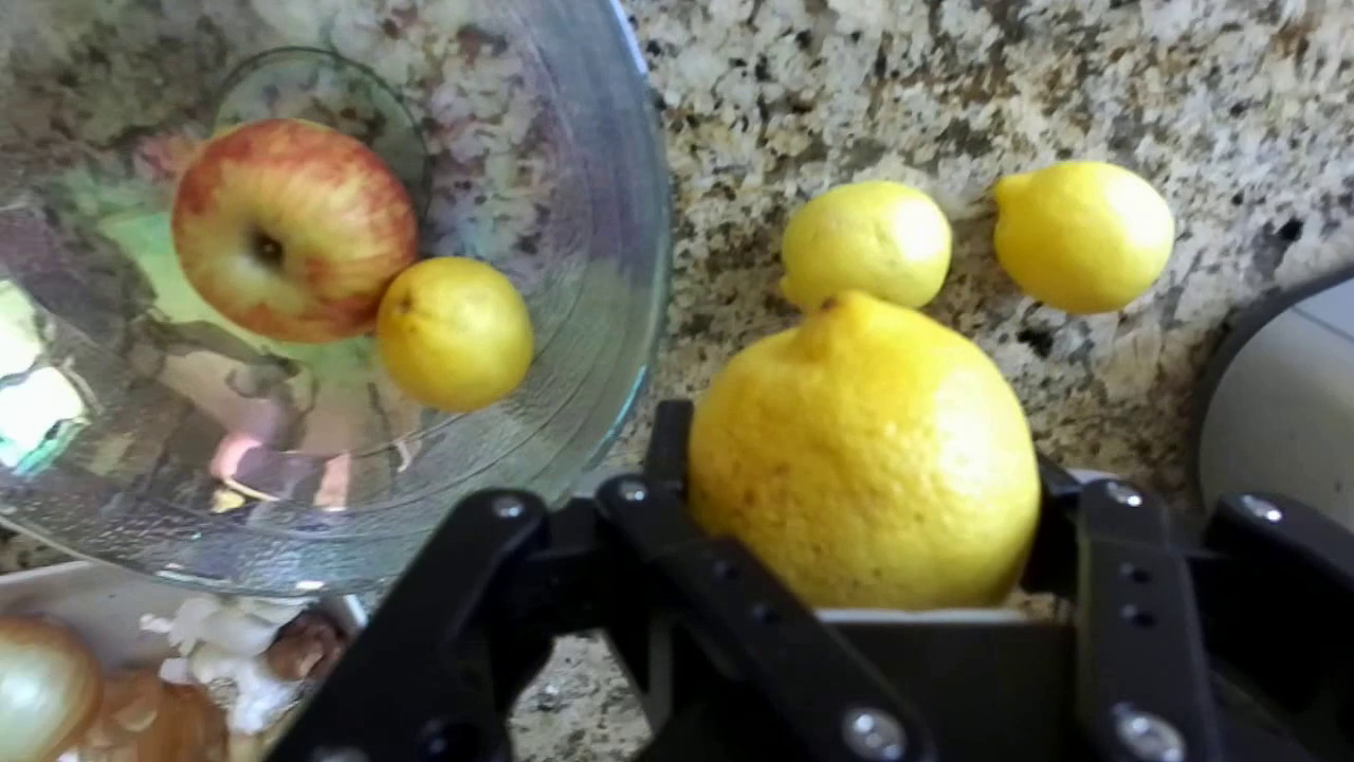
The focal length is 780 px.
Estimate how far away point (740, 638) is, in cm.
8.4
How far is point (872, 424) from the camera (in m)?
0.12
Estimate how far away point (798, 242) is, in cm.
30.2
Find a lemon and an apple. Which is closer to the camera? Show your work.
Lemon: at (862, 475), depth ≈ 11.5 cm
Apple: at (290, 227), depth ≈ 26.3 cm
Depths: 11.5 < 26.3
Closer to the camera: lemon
